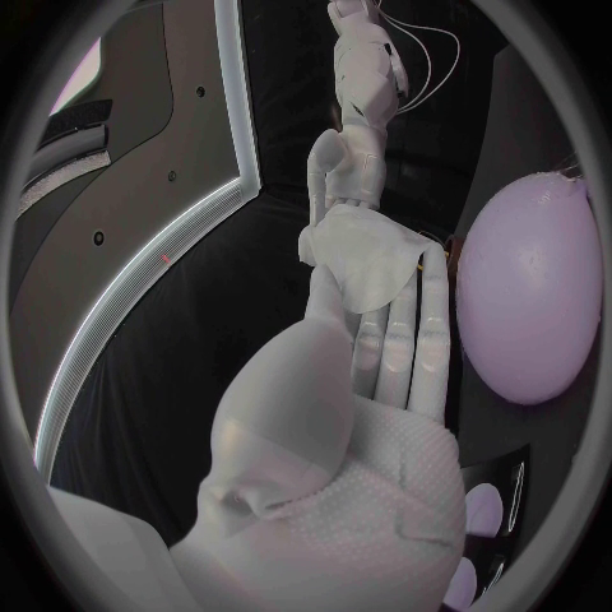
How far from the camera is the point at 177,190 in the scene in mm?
968

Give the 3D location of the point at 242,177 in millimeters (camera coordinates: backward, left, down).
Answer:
(-1443, 636, -1011)

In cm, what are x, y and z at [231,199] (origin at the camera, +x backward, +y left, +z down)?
(-143.8, 73.2, -82.3)

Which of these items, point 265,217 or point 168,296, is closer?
point 168,296

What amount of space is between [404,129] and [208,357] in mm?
1450

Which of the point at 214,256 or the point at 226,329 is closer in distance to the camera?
the point at 226,329

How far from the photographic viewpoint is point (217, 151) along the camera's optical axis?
110.1 centimetres

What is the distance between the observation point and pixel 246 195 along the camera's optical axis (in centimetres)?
157.4

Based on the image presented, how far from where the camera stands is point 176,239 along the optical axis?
1.094 metres

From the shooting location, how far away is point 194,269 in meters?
1.038

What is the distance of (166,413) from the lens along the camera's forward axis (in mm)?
528

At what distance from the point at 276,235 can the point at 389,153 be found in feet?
2.924

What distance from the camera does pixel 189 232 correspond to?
1.180 metres

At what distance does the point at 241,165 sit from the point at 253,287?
3.777ft

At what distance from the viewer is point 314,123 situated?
3.203 feet

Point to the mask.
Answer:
(364,262)

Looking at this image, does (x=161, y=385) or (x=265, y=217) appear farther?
(x=265, y=217)

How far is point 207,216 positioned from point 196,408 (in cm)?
127.8
